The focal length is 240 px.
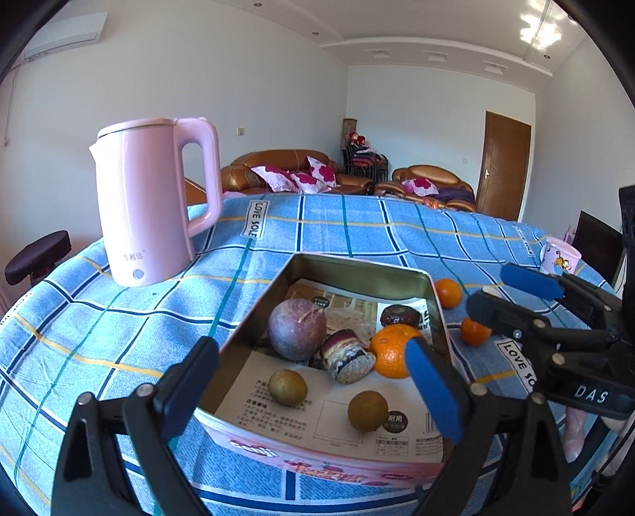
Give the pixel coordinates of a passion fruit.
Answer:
(297, 328)

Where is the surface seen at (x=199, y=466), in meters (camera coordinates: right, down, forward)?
(-0.069, 0.120, 0.101)

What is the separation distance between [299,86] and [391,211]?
347.9 centimetres

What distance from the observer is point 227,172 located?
7.282 feet

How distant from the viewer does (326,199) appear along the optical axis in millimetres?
450

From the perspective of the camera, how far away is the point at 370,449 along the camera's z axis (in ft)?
0.399

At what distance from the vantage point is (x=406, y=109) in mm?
3317

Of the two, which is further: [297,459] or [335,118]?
[335,118]

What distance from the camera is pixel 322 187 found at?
8.755ft

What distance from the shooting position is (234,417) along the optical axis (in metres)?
0.137

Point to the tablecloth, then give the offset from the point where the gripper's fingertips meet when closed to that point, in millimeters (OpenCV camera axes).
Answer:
[119,337], offset (-189, 31, 48)

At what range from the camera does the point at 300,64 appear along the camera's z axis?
8.468 feet

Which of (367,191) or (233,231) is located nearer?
(233,231)

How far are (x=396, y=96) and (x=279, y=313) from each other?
469.5 cm

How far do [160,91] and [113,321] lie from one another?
93.10 inches

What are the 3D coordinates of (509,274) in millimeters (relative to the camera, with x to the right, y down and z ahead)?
(156, 2, 143)

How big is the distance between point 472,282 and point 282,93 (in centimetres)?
337.0

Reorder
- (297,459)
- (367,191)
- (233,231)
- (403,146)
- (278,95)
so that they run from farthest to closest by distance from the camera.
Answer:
(403,146) > (367,191) > (278,95) > (233,231) > (297,459)

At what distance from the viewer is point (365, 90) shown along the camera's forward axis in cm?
351.7

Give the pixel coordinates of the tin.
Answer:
(234, 341)
